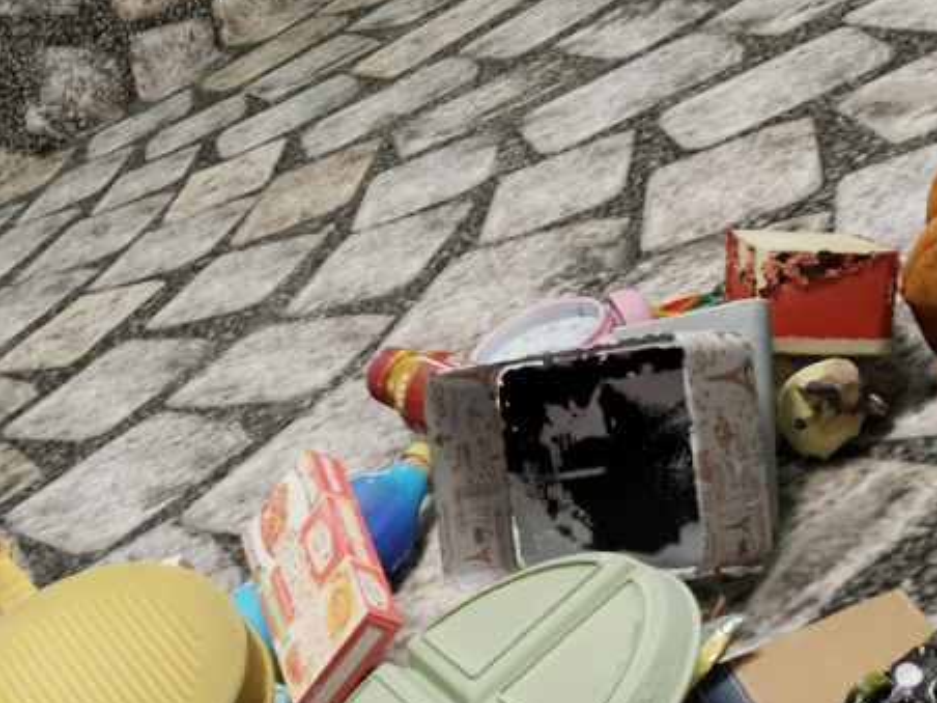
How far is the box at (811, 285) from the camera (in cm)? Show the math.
Endpoints: (723, 292), (896, 292)
True size ≈ 10.4 cm
Size in pixels = 896 - 723 = 173 px
Focal length ≈ 1900 px
Distance = focal length · true size / size in pixels = 1900 · 10.4 / 173 = 114.2 cm
